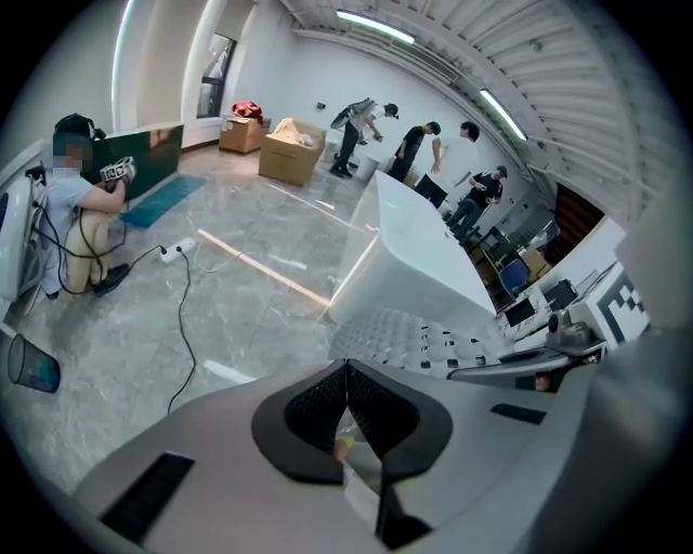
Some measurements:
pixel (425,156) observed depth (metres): 2.93
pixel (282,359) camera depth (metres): 0.69
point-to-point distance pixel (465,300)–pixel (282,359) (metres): 0.86
